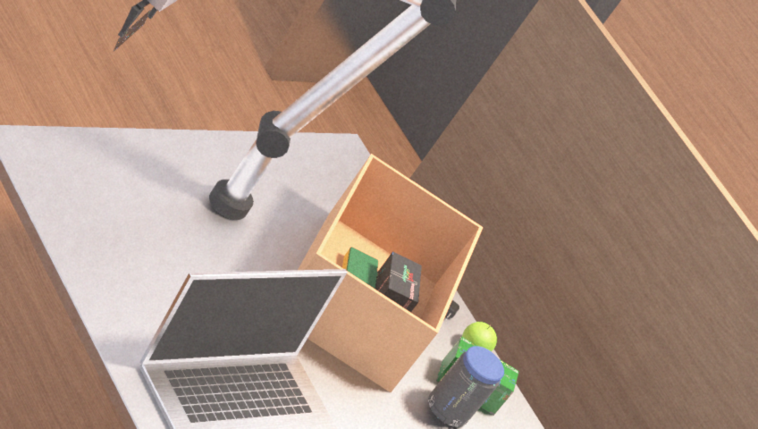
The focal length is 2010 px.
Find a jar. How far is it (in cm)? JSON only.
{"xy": [466, 386], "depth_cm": 364.7}
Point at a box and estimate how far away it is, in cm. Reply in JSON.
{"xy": [400, 281], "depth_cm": 380.5}
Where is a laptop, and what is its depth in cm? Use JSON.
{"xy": [240, 350], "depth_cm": 350.6}
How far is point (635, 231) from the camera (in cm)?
401.5
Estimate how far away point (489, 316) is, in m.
4.321
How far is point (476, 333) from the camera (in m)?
3.862
